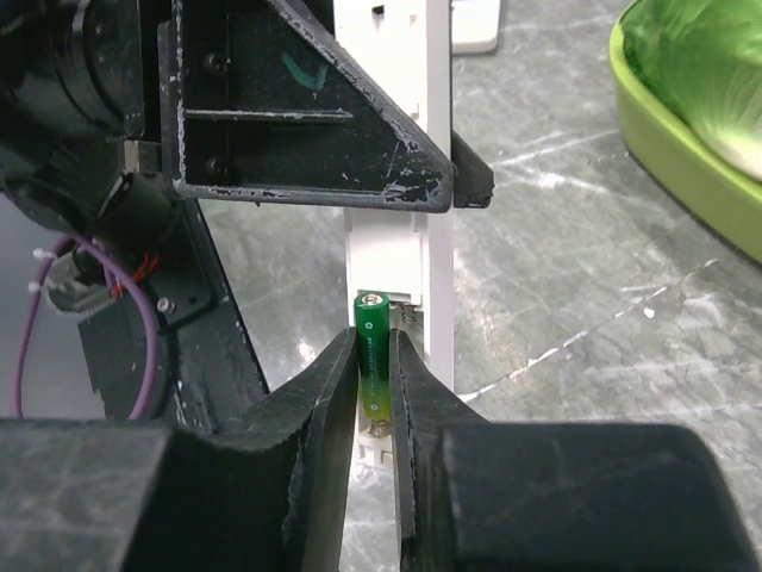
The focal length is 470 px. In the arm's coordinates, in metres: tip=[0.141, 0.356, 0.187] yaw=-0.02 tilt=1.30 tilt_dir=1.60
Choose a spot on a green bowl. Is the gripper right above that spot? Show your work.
Green bowl: at (723, 196)
Spot straight below the gripper: (372, 341)
Offset right in the image ≈ 0.180 m
Offset up in the image ≈ 0.116 m
Image right, in the arm's axes = (cos(yaw), sin(yaw)) = (cos(-0.02), sin(-0.02)) = (1.000, -0.020)
Image up, in the arm's axes = (-sin(yaw), cos(yaw)) = (0.020, 1.000)
Move = offset right × image right + offset up × image up = 0.180 × (1.000, -0.020) + 0.116 × (0.020, 1.000) = (0.182, 0.112) m
Target = tip + move = (0.141, 0.356) + (0.182, 0.112) = (0.323, 0.468) m
Distance to move = √(0.182² + 0.112²) = 0.214 m
Lined up (within 0.02 m)? 0.214 ≥ 0.02, so no
